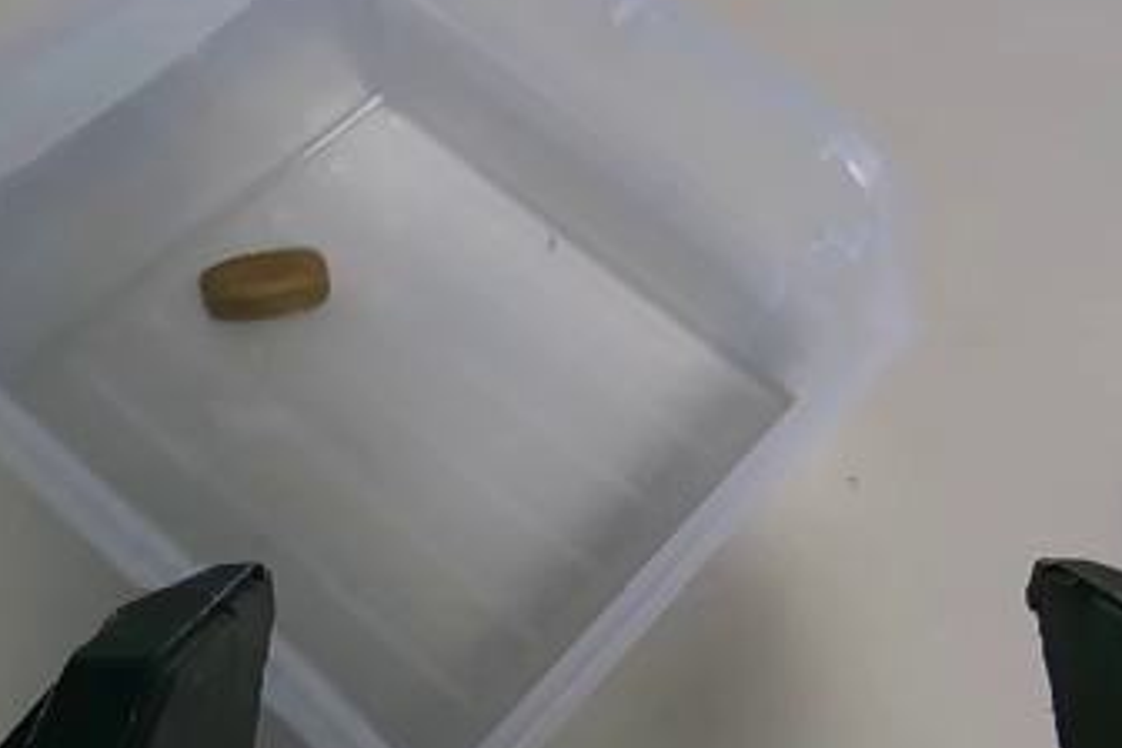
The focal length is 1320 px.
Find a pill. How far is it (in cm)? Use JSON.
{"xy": [255, 285], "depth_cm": 20.2}
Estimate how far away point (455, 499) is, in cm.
19.5
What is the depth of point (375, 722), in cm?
17.9
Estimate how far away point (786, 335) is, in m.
0.208
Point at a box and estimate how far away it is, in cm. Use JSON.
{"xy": [619, 258], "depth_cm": 21.4}
